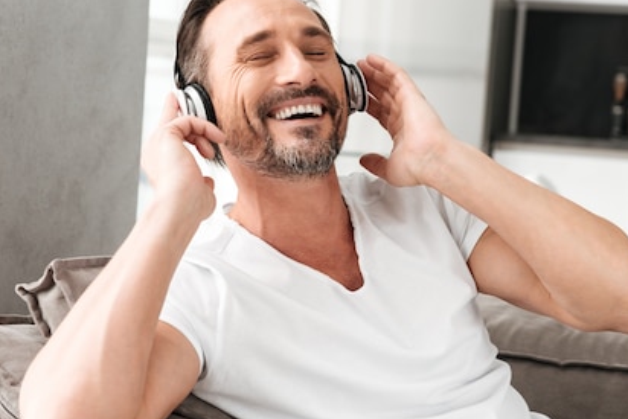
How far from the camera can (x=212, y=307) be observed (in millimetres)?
1409

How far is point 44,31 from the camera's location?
5.58 feet

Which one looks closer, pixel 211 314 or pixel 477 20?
pixel 211 314

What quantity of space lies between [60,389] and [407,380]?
1.54ft

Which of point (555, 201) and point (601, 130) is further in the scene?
point (601, 130)

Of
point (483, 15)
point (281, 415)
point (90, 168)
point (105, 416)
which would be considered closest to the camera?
point (105, 416)

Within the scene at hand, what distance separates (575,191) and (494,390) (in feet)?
9.05

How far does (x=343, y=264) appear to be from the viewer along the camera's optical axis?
1607mm

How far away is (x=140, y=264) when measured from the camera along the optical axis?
1.27 meters

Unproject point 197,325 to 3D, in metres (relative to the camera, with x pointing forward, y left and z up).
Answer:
(1.39, 0.14, -0.14)

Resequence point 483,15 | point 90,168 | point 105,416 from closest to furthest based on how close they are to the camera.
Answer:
point 105,416 < point 90,168 < point 483,15

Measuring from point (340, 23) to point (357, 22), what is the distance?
55mm

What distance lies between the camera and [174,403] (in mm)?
1324

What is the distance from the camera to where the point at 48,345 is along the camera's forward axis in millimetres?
1282

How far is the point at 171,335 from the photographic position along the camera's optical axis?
4.42ft

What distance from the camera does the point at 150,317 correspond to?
49.3 inches

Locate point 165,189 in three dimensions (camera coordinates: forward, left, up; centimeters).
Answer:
(136, 17, 2)

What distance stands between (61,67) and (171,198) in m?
0.51

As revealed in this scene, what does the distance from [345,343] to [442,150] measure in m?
0.32

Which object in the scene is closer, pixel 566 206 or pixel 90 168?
pixel 566 206

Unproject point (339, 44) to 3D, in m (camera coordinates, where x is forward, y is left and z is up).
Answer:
(3.74, -0.08, 0.53)

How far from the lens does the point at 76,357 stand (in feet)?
4.03

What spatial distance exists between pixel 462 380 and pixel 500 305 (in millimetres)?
471
